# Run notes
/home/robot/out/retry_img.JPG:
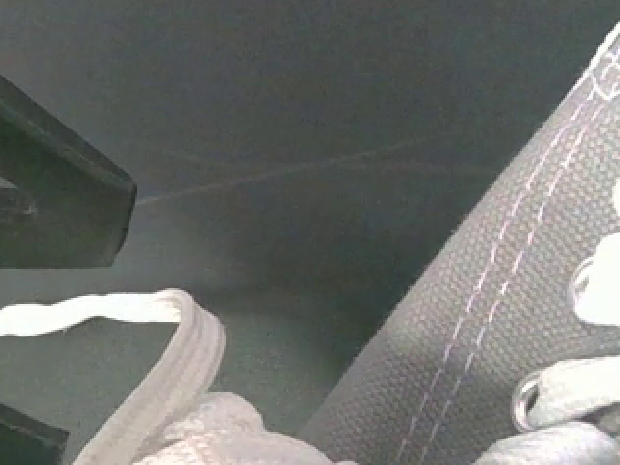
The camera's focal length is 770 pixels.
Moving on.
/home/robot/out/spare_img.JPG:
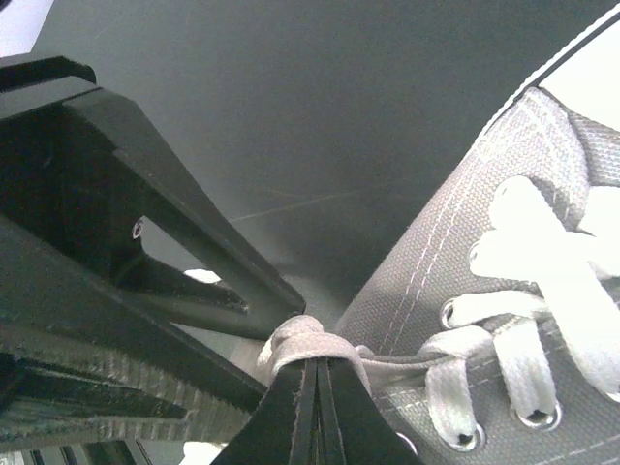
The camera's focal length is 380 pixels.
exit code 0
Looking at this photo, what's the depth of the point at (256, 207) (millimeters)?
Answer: 193 mm
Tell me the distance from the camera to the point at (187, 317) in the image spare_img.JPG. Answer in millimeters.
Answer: 118 mm
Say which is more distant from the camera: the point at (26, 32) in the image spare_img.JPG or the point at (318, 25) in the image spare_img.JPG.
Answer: the point at (26, 32) in the image spare_img.JPG
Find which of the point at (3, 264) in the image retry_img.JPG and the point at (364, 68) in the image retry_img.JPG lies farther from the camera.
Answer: the point at (364, 68) in the image retry_img.JPG
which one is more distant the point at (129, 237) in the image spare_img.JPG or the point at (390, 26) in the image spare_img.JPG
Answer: the point at (390, 26) in the image spare_img.JPG
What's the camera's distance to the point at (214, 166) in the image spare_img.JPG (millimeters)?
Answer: 217 mm
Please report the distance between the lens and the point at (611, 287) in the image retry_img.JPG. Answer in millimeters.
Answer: 87 mm
